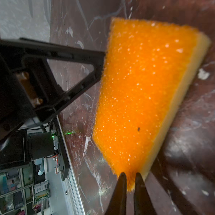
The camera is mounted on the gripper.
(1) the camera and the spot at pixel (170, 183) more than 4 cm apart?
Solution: yes
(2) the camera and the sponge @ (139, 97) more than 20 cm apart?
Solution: no
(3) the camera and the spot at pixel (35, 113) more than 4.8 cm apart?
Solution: yes
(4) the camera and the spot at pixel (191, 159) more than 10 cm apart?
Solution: no
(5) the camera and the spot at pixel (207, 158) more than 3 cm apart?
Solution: yes
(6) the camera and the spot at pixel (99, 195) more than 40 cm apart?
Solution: no
